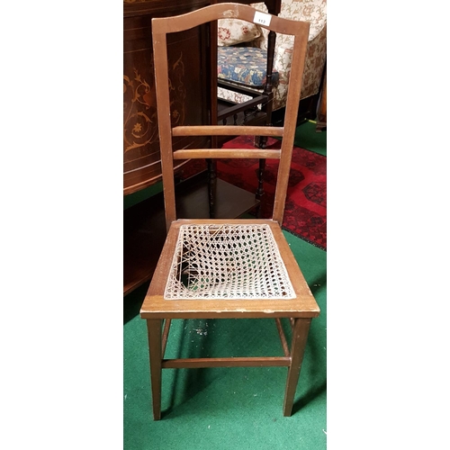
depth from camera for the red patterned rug 11.1 feet.
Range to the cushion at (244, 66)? 11.3 feet.
